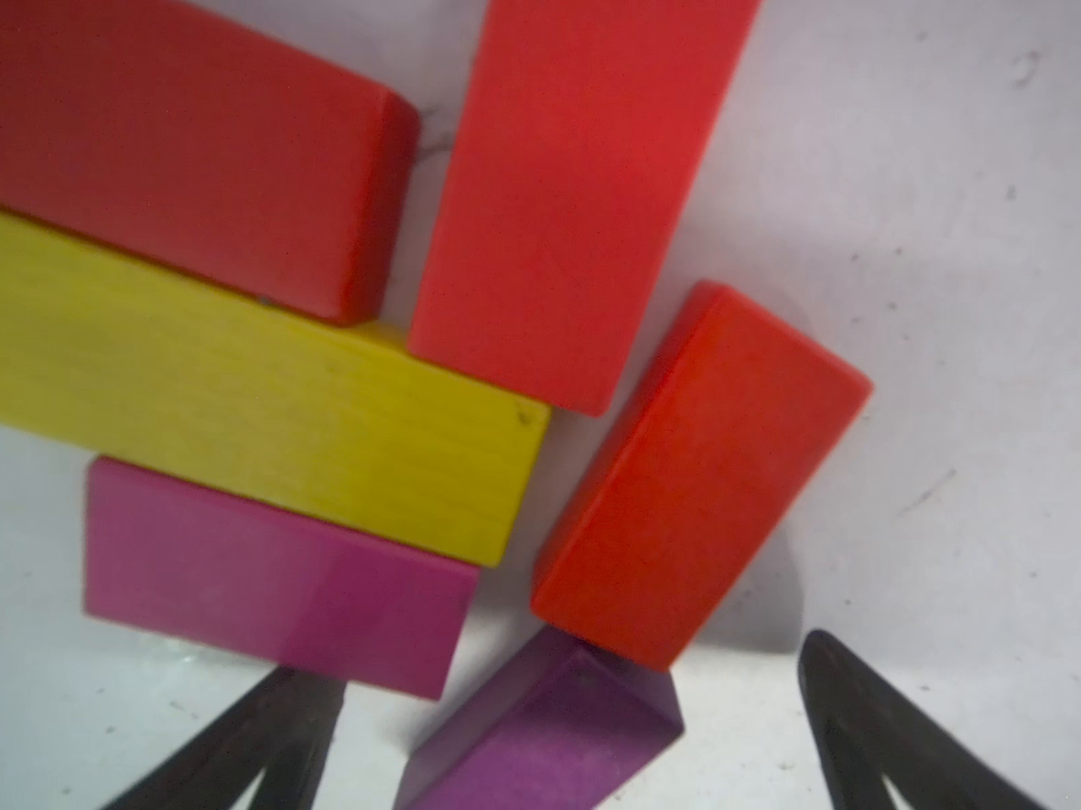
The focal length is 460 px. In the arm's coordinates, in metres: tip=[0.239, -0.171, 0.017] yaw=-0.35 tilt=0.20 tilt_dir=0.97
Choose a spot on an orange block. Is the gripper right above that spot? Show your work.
Orange block: pixel (744, 406)
Where the gripper would land: (578, 656)
Error right in the image ≈ 0.025 m
Error up in the image ≈ 0.055 m
Image right, in the arm's axes = (cos(yaw), sin(yaw)) = (cos(-0.35), sin(-0.35)) = (0.939, -0.343)
Image up, in the arm's axes = (-sin(yaw), cos(yaw)) = (0.343, 0.939)
Move = error right * image right + error up * image up = 0.025 * (0.939, -0.343) + 0.055 * (0.343, 0.939) = (0.042, 0.043) m
Target = tip + move = (0.239, -0.171) + (0.042, 0.043) = (0.281, -0.128) m
Length of the move = sqrt(0.042^2 + 0.043^2) = 0.060 m
Lined up (within 0.02 m)? 0.060 >= 0.02, so no
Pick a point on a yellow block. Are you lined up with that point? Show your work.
Yellow block: pixel (95, 349)
Where the gripper would land: (578, 656)
Error right in the image ≈ -0.066 m
Error up in the image ≈ 0.063 m
Image right, in the arm's axes = (cos(yaw), sin(yaw)) = (cos(-0.35), sin(-0.35)) = (0.939, -0.343)
Image up, in the arm's axes = (-sin(yaw), cos(yaw)) = (0.343, 0.939)
Move = error right * image right + error up * image up = -0.066 * (0.939, -0.343) + 0.063 * (0.343, 0.939) = (-0.040, 0.082) m
Target = tip + move = (0.239, -0.171) + (-0.040, 0.082) = (0.199, -0.089) m
Length of the move = sqrt((-0.040)^2 + 0.082^2) = 0.091 m
Lined up (within 0.02 m)? 0.091 >= 0.02, so no
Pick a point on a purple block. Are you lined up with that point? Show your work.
Purple block: pixel (207, 566)
Where the gripper would land: (578, 656)
Error right in the image ≈ -0.059 m
Error up in the image ≈ 0.031 m
Image right, in the arm's axes = (cos(yaw), sin(yaw)) = (cos(-0.35), sin(-0.35)) = (0.939, -0.343)
Image up, in the arm's axes = (-sin(yaw), cos(yaw)) = (0.343, 0.939)
Move = error right * image right + error up * image up = -0.059 * (0.939, -0.343) + 0.031 * (0.343, 0.939) = (-0.045, 0.049) m
Target = tip + move = (0.239, -0.171) + (-0.045, 0.049) = (0.194, -0.122) m
Length of the move = sqrt((-0.045)^2 + 0.049^2) = 0.067 m
Lined up (within 0.02 m)? 0.067 >= 0.02, so no
